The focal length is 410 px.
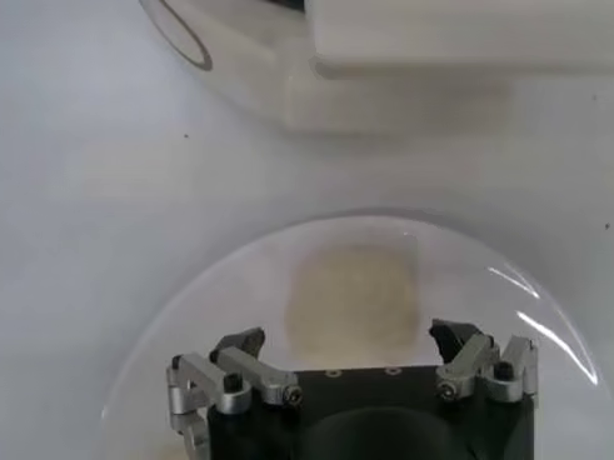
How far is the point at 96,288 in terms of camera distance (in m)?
0.257

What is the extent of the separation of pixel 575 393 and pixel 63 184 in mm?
355

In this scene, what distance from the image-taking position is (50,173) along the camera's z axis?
0.263m

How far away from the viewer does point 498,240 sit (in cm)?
27.5

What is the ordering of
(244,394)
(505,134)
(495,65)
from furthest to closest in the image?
(505,134) > (244,394) > (495,65)

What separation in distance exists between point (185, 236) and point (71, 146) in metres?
0.091

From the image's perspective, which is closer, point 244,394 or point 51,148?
point 244,394

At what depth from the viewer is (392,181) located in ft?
0.903

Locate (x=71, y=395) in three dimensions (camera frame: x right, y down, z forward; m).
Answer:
(-0.141, 0.100, 0.250)

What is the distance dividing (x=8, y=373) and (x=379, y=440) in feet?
0.777

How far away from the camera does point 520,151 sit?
28.3cm

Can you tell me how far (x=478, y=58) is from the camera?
0.091m

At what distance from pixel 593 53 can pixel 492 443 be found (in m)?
0.114

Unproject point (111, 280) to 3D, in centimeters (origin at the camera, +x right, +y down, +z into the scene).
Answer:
(-12.0, 3.1, 25.8)

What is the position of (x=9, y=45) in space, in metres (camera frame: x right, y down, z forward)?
(-0.189, -0.117, 0.271)

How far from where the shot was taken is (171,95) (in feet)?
0.895

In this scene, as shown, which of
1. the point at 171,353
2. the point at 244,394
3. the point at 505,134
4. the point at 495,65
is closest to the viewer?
the point at 495,65

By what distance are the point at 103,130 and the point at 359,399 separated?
22.8 cm

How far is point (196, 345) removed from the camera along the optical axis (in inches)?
9.73

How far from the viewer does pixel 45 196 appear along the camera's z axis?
262 mm

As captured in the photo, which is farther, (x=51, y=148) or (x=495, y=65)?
(x=51, y=148)

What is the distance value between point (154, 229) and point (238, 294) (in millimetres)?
68

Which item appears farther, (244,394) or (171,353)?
(171,353)
